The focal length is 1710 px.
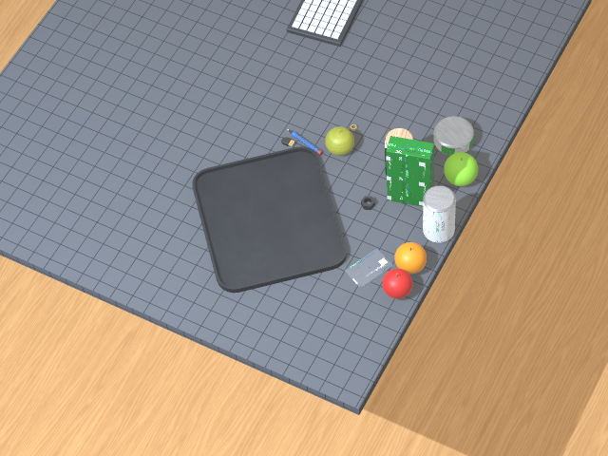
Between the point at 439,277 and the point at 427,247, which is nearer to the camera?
the point at 427,247

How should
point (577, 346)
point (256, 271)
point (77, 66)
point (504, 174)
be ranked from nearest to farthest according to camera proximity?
point (256, 271) < point (77, 66) < point (577, 346) < point (504, 174)

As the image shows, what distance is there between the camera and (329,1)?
12.773 ft

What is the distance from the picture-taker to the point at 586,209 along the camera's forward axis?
177.75 inches

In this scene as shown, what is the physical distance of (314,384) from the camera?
133.10 inches

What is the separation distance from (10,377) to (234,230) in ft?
3.373

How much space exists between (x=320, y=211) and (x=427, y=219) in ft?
0.797

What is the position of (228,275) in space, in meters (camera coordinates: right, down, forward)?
(-0.155, 0.099, 3.525)

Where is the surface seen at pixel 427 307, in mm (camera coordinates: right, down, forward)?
(317, 203, 4380)

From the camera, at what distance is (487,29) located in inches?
151.33

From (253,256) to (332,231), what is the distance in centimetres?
17.3

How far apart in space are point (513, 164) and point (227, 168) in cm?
118.4

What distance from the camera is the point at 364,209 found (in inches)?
141.66

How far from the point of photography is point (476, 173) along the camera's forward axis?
358.5 centimetres

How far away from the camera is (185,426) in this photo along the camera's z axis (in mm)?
4234

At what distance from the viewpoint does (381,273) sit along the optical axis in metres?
3.511

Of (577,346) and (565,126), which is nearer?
(577,346)
